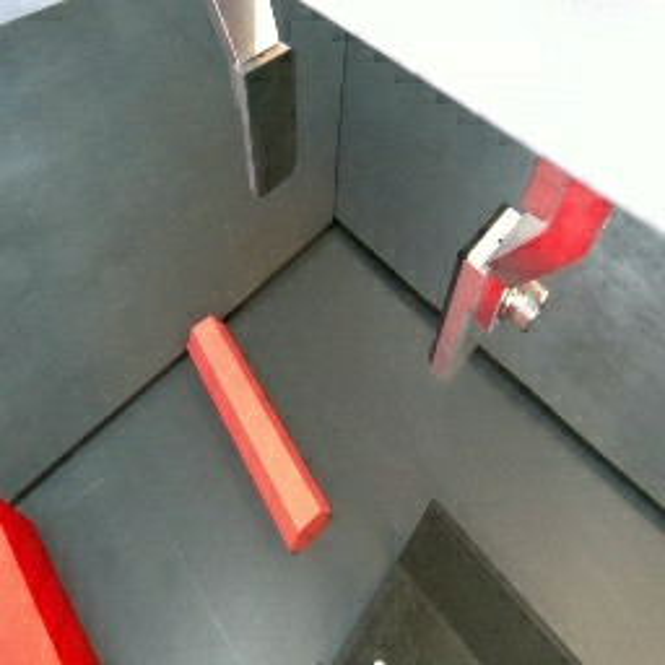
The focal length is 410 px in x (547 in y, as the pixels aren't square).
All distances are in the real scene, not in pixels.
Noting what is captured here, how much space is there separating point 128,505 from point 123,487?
1.2cm

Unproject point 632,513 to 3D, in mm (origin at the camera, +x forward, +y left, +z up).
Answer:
(284, -217, -94)

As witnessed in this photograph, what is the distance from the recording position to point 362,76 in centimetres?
39.6

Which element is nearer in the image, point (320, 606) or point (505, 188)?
point (320, 606)

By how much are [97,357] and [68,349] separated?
0.019 metres

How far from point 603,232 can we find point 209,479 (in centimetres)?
31.9

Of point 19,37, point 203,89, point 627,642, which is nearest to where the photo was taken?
point 627,642

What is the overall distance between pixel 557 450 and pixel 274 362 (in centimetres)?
22.7

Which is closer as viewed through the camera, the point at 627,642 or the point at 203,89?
the point at 627,642

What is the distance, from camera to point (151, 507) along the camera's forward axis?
28.6 cm

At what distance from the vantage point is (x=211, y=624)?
25.3 cm

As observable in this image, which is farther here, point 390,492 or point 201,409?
point 201,409

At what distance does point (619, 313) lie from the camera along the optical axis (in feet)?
0.951

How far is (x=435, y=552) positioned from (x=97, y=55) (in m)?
0.351

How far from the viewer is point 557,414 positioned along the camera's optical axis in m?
0.319

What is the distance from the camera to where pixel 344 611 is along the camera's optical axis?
0.840 ft

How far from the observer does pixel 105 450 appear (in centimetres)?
30.6

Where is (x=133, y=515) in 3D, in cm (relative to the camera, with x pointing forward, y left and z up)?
(28.4, 13.4, -9.5)

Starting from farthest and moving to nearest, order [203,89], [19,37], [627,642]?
[203,89] → [19,37] → [627,642]

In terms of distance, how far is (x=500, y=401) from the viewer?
32.5cm

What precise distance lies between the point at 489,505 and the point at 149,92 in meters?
0.346

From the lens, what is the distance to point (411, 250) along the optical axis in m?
0.370

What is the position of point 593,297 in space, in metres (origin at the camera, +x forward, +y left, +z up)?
(0.298, -0.199, 0.021)
